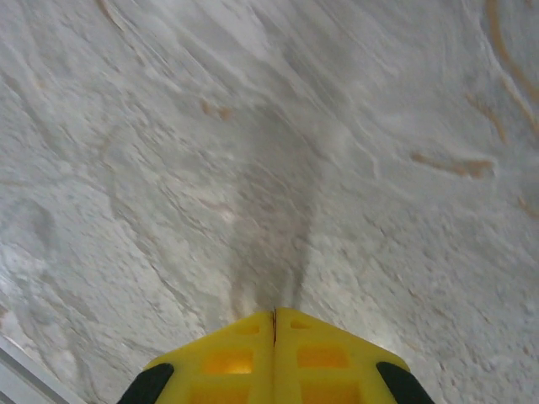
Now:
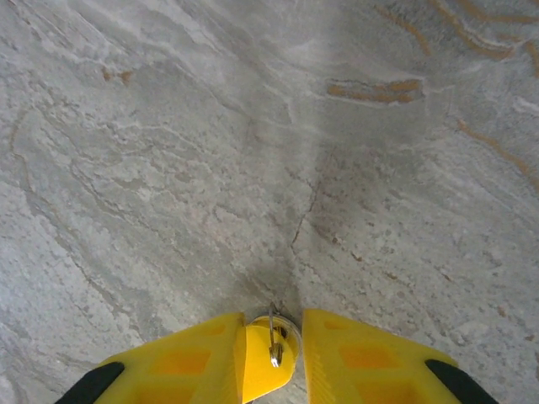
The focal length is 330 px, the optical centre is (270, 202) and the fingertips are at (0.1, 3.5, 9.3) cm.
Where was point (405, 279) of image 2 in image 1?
[451, 315]
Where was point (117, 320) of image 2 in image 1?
[186, 318]
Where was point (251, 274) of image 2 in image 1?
[318, 296]
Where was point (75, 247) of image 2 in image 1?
[153, 252]
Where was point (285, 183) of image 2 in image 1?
[360, 227]
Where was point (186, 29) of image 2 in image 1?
[290, 82]
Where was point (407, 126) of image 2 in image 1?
[475, 197]
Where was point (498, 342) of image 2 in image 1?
[519, 372]
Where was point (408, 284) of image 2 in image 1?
[452, 320]
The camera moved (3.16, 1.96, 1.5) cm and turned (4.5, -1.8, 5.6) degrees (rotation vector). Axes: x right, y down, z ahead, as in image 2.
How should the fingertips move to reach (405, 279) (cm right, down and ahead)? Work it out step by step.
Match in image 1: (451, 315)
Lens distortion: small
Without the rotation = (451, 315) rotated by (-4.5, 1.8, -5.6) degrees = (482, 327)
Disparity in x = 482 - 405 = 77 px
Pixels from centre = 482 - 270 = 212 px
Depth = (focal length × move right - pixels from centre × move ahead) / disparity = (330 × 3.16 - 212 × 1.5) / 77 = (1042.8 - 318) / 77 = 724.8 / 77 = 9.4 cm
Right of the camera = (x - centre x) × depth / focal length = (405 - 270) × 9.4 / 330 = 3.8 cm
Down from the camera = (y - centre y) × depth / focal length = (279 - 202) × 9.4 / 330 = 2.2 cm
Offset = (right, down, depth) - fingertips = (3.8, 2.2, 9.4) - (0.1, 3.5, 9.3) = (3.7, -1.3, 0.1) cm
Between the fingers? maybe
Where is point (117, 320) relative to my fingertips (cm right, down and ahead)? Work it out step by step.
Match in image 1: (186, 318)
Lens distortion: small
Without the rotation = (186, 318) rotated by (-4.5, 1.8, -5.6) degrees = (208, 354)
Disparity in x = 208 - 117 = 91 px
Pixels from centre = 208 - 270 = -62 px
Depth = (focal length × move right - pixels from centre × move ahead) / disparity = (330 × 3.16 - (-62) × 1.5) / 91 = (1042.8 - (-93)) / 91 = 1135.8 / 91 = 12.5 cm
Right of the camera = (x - centre x) × depth / focal length = (117 - 270) × 12.5 / 330 = -5.8 cm
Down from the camera = (y - centre y) × depth / focal length = (320 - 202) × 12.5 / 330 = 4.5 cm
Offset = (right, down, depth) - fingertips = (-5.8, 4.5, 12.5) - (0.1, 3.5, 9.3) = (-5.9, 1.0, 3.2) cm
Between the fingers? no
